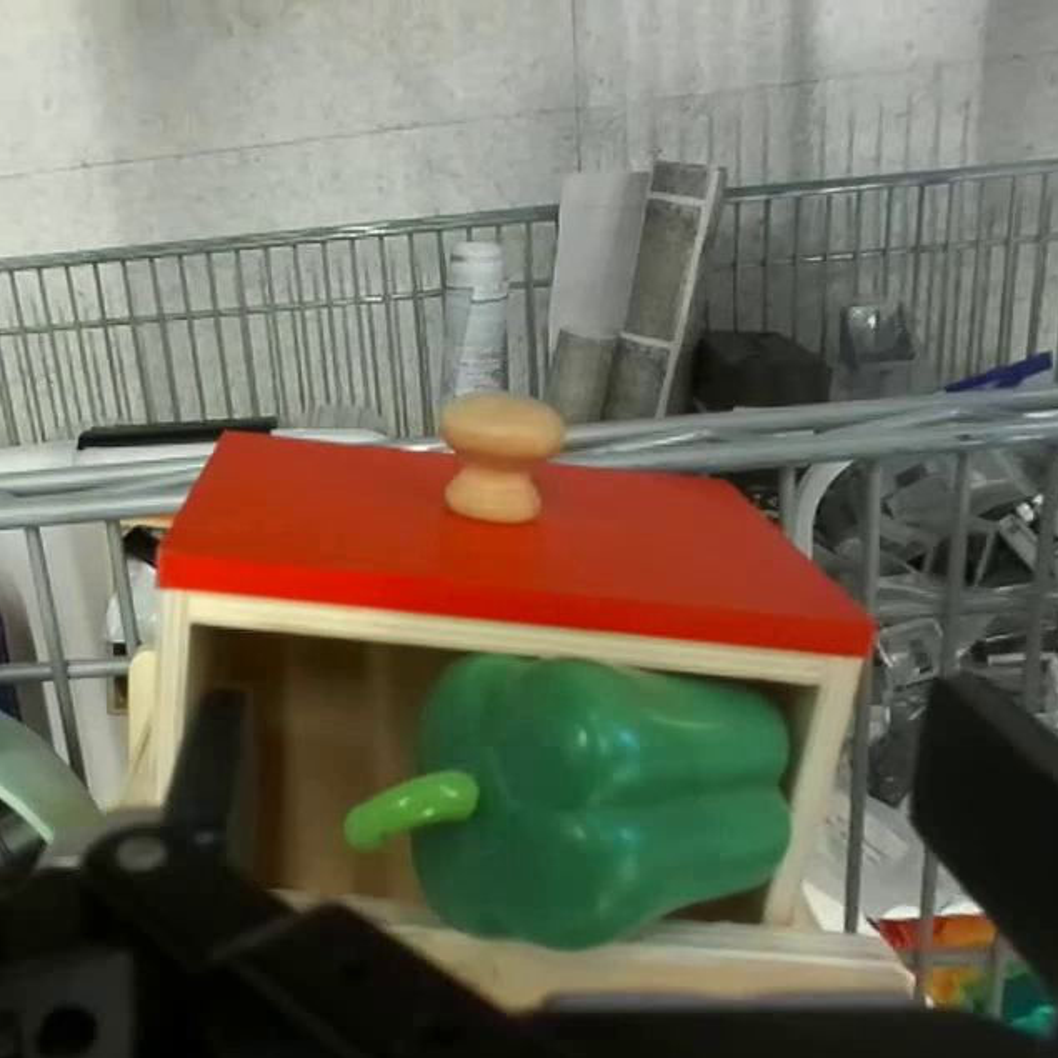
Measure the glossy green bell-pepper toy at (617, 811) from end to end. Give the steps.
Physical size ~ 6.0 cm
Opposite edges: (414, 779), (789, 839)
Apparent size = sqrt((789 - 414)**2 + (839 - 779)**2) = 380 px
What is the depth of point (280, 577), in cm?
18.9
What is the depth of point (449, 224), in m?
0.821
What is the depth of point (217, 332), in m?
0.894
